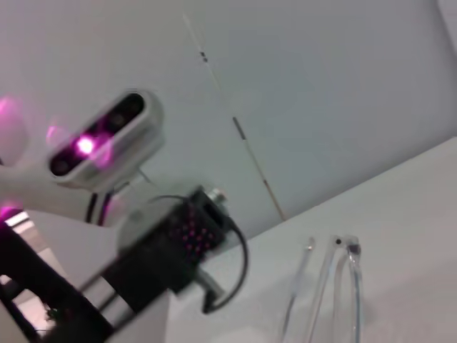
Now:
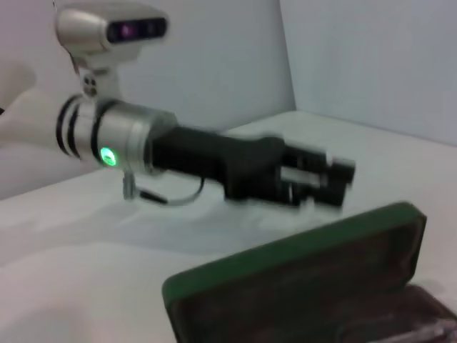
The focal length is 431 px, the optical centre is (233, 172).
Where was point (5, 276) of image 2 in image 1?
out of view
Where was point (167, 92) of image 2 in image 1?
[332, 137]
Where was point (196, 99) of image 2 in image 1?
[364, 137]
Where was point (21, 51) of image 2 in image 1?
[198, 132]
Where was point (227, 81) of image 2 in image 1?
[395, 111]
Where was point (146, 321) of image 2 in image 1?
out of view
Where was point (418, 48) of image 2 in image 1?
out of view
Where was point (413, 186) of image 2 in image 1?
out of view
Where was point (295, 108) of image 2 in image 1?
out of view
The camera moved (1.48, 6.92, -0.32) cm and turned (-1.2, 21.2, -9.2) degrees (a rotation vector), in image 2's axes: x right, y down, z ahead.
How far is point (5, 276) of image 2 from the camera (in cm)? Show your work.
Same point in image 1: out of view, so can't triangulate
Depth ≈ 44.8 cm
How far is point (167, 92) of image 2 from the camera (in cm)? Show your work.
Same point in image 1: (332, 137)
Lens distortion: small
Corrected for the turn = (332, 137) rotated by (1.2, -21.2, 9.2) degrees = (176, 132)
Disparity in y = 132 - 92 = 40 px
Pixels from centre = 132 - 172 = -40 px
Depth = (focal length · move down - pixels from centre · move ahead) / disparity = (431 · 6.92 - (-40) · (-0.32)) / 40 = (2982.52 - 12.8) / 40 = 2969.72 / 40 = 74.2 cm
